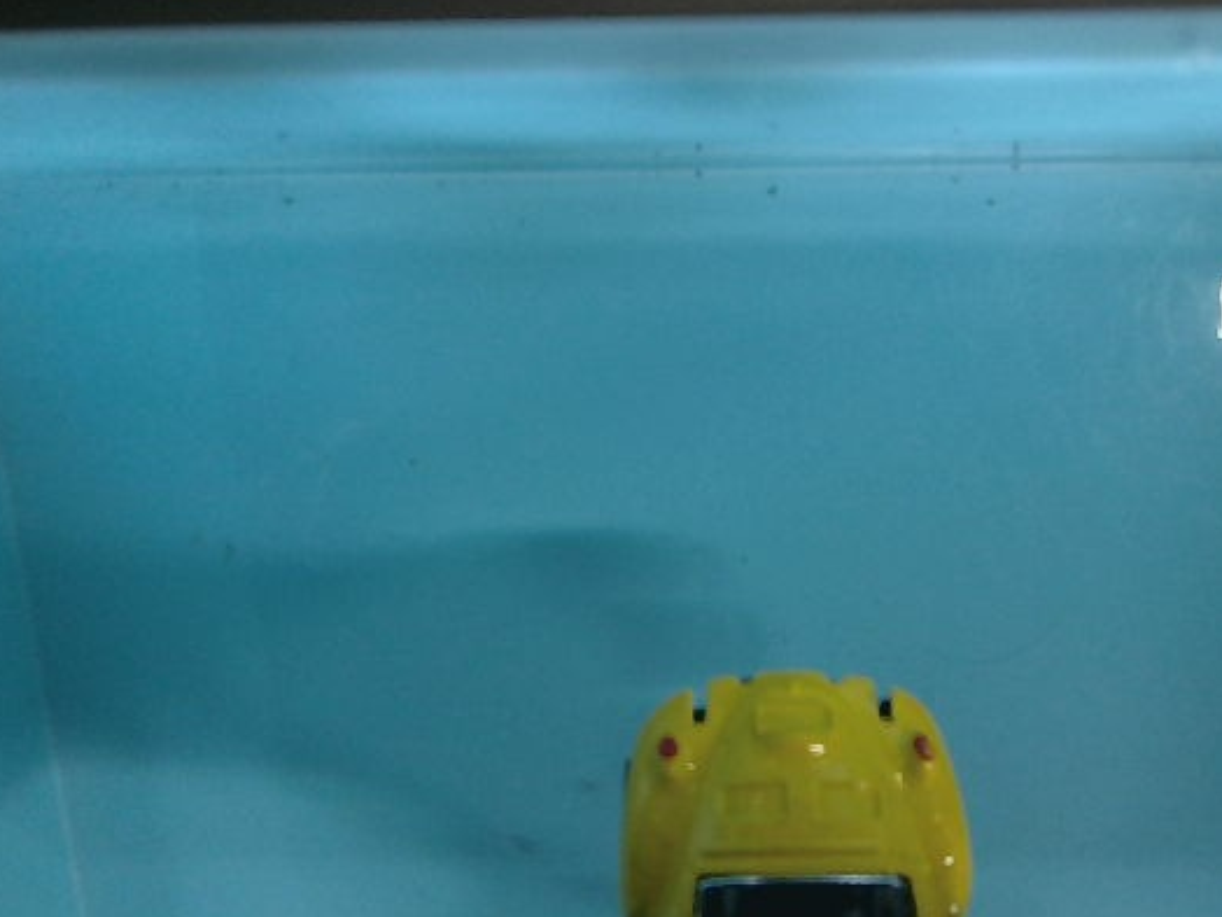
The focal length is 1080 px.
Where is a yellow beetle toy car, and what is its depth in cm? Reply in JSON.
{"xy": [794, 845], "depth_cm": 11.8}
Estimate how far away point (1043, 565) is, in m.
0.194
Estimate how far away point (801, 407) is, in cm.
18.9
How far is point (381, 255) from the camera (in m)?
0.186
